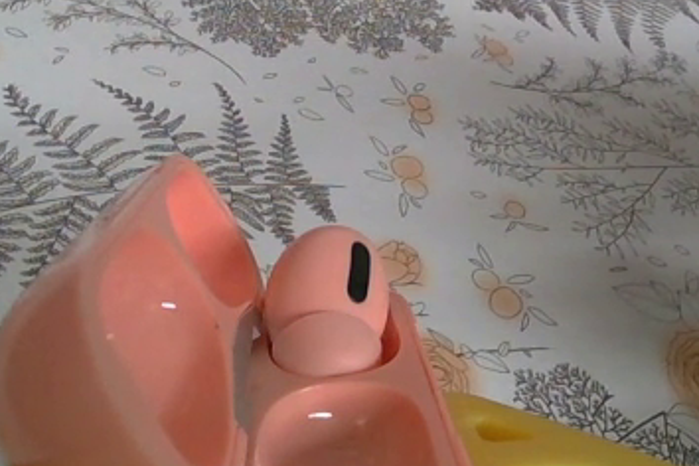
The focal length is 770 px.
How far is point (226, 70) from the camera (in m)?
0.296
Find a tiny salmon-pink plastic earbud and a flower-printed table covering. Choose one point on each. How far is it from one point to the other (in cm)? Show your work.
Tiny salmon-pink plastic earbud: at (324, 307), depth ≈ 8.8 cm
Flower-printed table covering: at (619, 99), depth ≈ 35.0 cm
Difference across the image ≈ 13.7 cm
Depth difference = 35.0 − 8.8 = 26.2 cm
Straight-line distance = √(difference across the image² + depth difference²) = √(13.7² + 26.2²) = 29.6 cm
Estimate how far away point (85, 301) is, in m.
0.059
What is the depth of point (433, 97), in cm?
31.7
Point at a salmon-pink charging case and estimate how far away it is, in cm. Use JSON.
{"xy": [141, 411], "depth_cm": 6.0}
